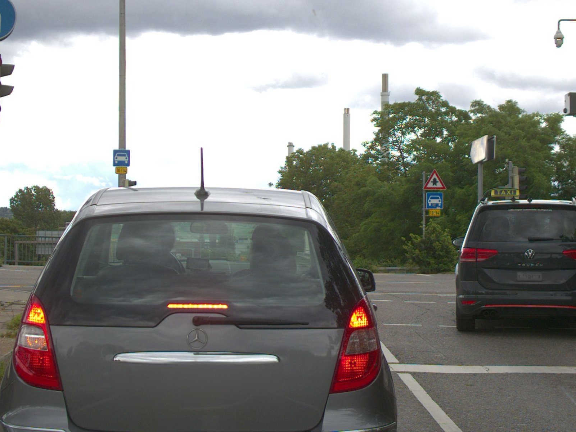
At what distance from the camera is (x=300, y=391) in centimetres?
510

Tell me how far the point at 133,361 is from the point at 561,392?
5829 mm

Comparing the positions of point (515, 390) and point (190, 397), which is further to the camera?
point (515, 390)

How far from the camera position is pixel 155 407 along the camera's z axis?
5.19m

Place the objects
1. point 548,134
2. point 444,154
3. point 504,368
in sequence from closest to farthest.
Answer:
point 504,368, point 548,134, point 444,154

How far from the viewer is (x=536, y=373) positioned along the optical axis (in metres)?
11.3

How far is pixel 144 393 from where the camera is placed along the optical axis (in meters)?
5.05

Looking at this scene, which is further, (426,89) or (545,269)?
(426,89)

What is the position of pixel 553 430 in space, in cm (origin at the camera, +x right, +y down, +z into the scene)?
(180, 144, 842)

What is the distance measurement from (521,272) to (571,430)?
5.54 metres

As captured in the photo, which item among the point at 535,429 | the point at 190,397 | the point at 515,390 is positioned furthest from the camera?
the point at 515,390

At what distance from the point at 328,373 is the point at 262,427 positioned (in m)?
0.35

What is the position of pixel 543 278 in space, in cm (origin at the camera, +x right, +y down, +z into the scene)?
(289, 70, 1399)

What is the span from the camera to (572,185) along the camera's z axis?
54732 mm

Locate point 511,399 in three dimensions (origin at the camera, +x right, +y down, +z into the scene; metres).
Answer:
(1.75, 1.43, 9.69)

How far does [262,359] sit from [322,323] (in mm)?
326

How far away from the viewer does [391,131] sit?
7379 cm

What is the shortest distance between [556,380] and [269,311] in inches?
237

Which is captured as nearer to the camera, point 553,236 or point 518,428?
point 518,428

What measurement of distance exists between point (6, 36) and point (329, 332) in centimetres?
1106

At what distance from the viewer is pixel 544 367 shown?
11.7 m

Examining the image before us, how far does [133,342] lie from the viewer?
199 inches

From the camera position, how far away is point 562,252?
548 inches
